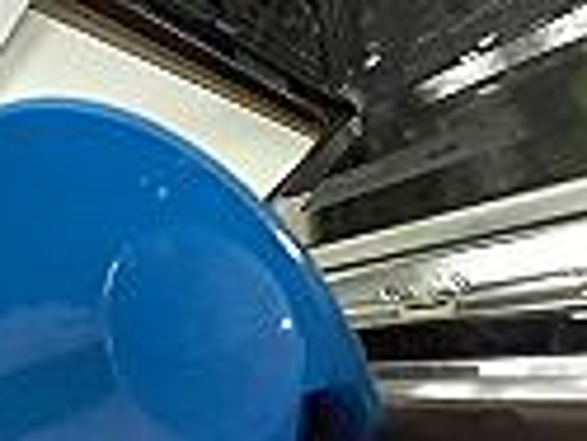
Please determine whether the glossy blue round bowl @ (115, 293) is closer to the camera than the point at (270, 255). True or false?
False
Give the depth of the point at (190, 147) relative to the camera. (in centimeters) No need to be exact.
11 centimeters
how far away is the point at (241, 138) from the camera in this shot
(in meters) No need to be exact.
0.82 meters
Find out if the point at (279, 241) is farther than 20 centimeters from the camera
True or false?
False
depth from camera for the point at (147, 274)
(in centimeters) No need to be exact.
17 centimeters
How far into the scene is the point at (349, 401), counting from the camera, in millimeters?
89 millimeters
